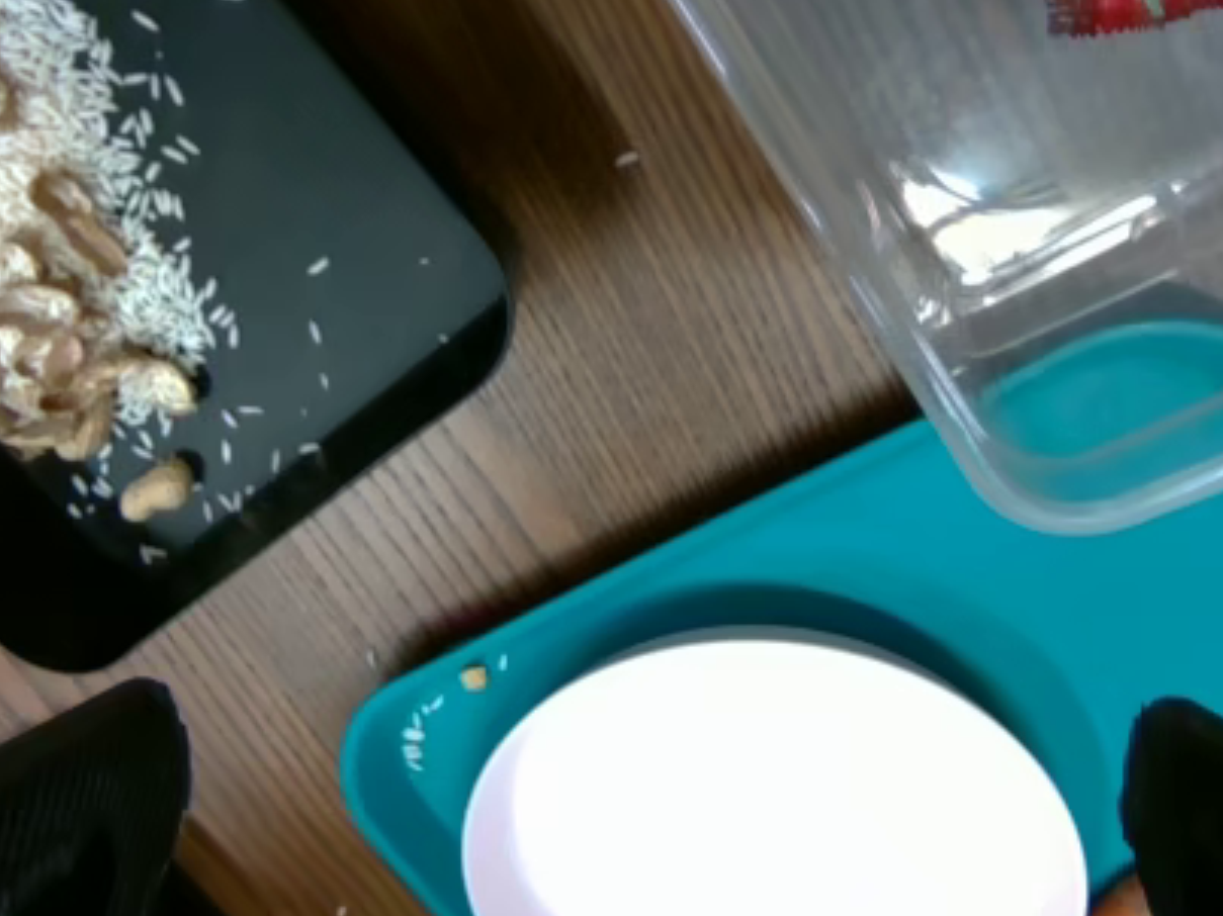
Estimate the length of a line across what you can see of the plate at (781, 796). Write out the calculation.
Physical size: about 16.7 cm
Opposite edges: (477, 784), (1054, 784)
Size in pixels = 1054 - 477 = 577 px
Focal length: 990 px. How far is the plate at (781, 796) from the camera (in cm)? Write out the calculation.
Distance from the camera = focal length * physical size / size in pixels = 990 * 16.7 / 577 = 28.7 cm
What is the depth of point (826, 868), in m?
0.313
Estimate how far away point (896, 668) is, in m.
0.268
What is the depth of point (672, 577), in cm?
28.4
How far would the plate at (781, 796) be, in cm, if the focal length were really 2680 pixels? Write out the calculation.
Distance from the camera = focal length * physical size / size in pixels = 2680 * 16.7 / 577 = 77.6 cm
